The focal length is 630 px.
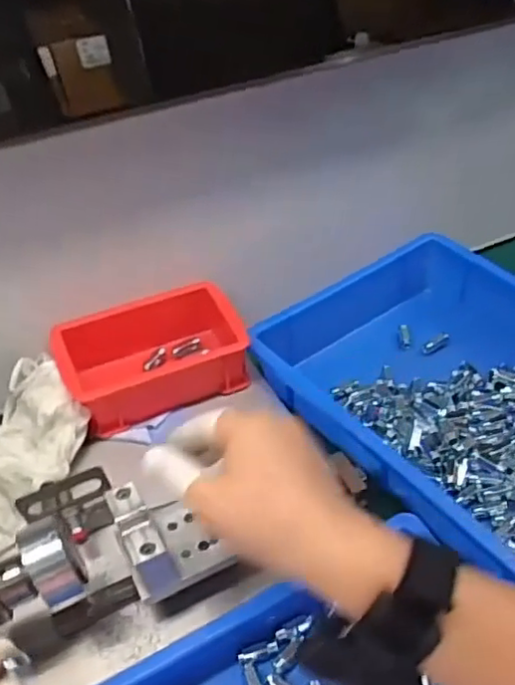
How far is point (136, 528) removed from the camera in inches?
15.01

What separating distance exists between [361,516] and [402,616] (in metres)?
0.051

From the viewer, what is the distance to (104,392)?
53.0 cm

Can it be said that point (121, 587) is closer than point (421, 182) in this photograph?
Yes

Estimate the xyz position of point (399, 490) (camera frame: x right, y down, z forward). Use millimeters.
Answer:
(107, 112, 452)

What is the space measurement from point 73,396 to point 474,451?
327 mm

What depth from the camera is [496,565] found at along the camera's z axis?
0.375m

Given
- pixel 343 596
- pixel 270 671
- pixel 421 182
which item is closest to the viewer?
pixel 343 596

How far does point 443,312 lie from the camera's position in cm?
64.6

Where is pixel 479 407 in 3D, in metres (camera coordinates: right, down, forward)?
(0.197, 0.058, 0.537)

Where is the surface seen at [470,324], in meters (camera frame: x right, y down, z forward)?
(0.216, -0.017, 0.627)

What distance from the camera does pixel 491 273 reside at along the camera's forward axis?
0.616 meters

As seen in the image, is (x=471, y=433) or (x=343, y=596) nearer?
(x=343, y=596)

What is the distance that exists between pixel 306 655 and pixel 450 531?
147 millimetres

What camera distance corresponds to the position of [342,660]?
1.007ft

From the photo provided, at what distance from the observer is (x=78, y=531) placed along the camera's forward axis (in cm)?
44.1

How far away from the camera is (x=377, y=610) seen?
27.4cm

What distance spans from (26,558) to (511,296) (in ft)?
1.567

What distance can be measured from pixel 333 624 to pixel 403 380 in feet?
0.994

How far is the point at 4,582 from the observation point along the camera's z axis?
14.09 inches

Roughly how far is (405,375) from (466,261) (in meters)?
0.145

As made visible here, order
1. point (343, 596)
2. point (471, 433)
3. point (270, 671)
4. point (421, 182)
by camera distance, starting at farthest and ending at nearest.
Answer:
point (421, 182) > point (471, 433) > point (270, 671) > point (343, 596)
